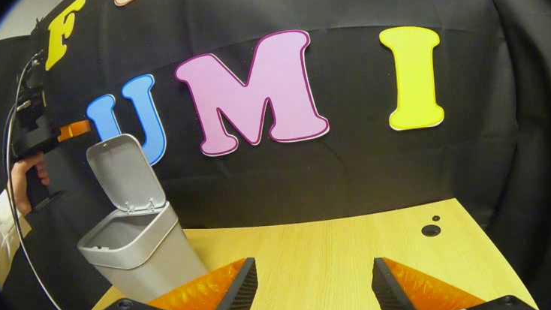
Prompt: Please determine how far apart the bare wooden table at (332, 242) and the grey desktop bin at (145, 252) are.
Response: about 45.9cm

Prompt: I'd like the distance from the camera to the bare wooden table at (332, 242).
Response: about 58.7cm

Prompt: Tell me how far into the scene the spot at (317, 109) sits, measured from the camera.
Response: about 55.0cm

Prompt: Distance from camera: which is greater, the spot at (365, 188) or the spot at (392, 15)?
Response: the spot at (365, 188)

Prompt: camera to the spot at (217, 217) distance pls
Response: about 75.8cm

Prompt: In this picture, how far from the camera is the grey desktop bin at (145, 252)?
Response: about 34.4cm

Prompt: distance camera the spot at (374, 84)
Response: about 49.8cm

